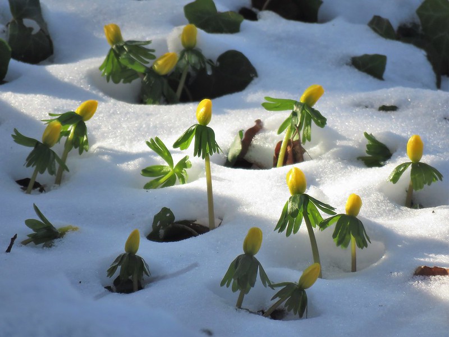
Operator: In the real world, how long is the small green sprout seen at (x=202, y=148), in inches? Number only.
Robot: 3
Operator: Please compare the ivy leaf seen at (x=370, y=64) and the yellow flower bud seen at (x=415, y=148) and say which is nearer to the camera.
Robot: yellow flower bud
